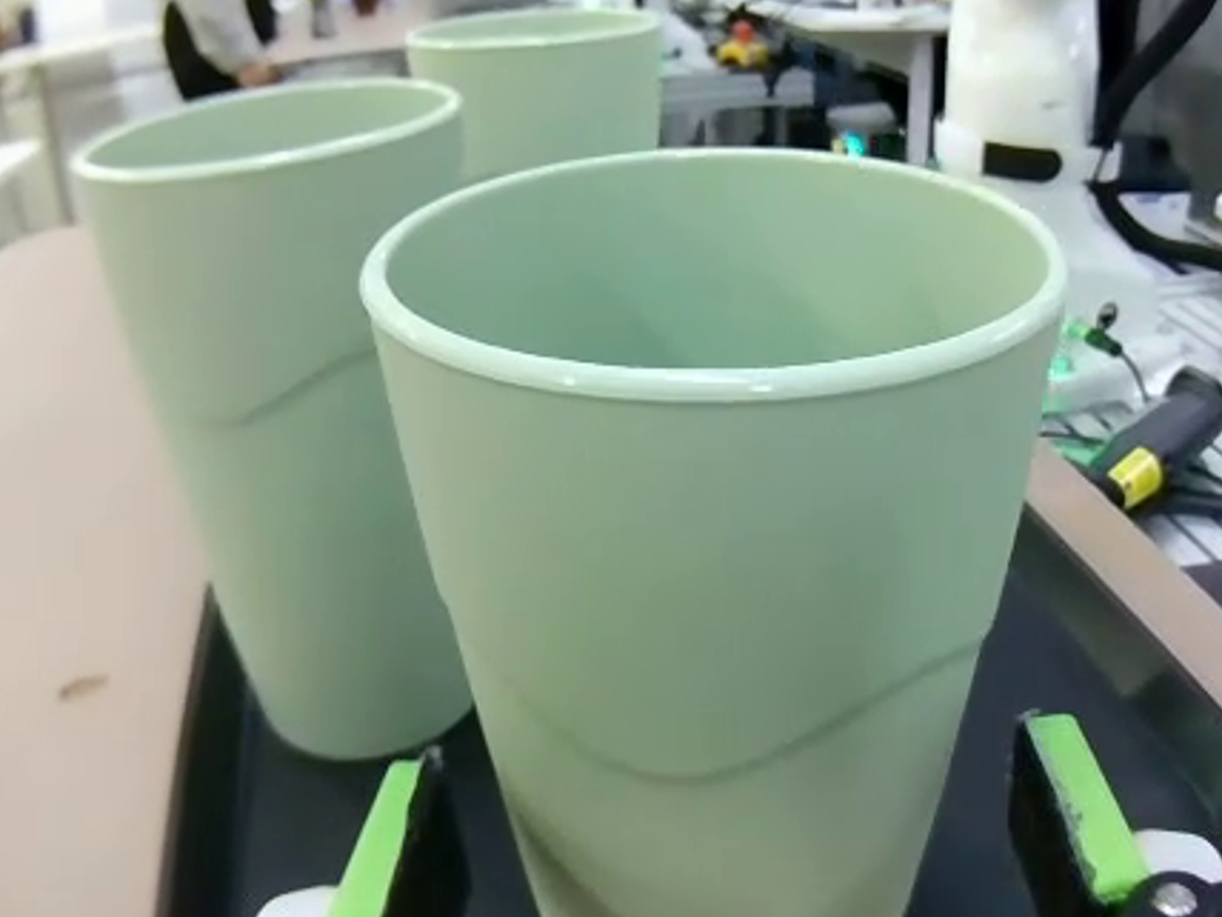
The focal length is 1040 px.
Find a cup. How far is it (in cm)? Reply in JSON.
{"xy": [718, 392], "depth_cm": 9.1}
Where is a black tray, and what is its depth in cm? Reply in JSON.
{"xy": [266, 818], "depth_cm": 23.6}
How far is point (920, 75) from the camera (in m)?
2.14
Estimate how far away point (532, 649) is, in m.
0.11
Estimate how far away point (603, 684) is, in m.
0.11
